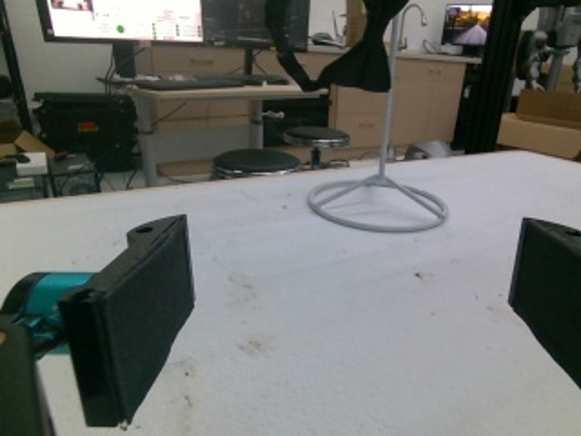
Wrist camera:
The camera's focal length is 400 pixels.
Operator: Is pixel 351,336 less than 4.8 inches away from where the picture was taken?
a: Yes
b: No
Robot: b
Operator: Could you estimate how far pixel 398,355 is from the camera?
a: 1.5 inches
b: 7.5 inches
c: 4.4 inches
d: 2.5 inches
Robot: b
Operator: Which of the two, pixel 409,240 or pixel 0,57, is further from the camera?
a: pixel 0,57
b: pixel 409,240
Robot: a
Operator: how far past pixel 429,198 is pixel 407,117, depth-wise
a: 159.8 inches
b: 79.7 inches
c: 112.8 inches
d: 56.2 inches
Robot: c
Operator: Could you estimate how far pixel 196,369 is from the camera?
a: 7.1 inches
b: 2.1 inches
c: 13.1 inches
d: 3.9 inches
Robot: a
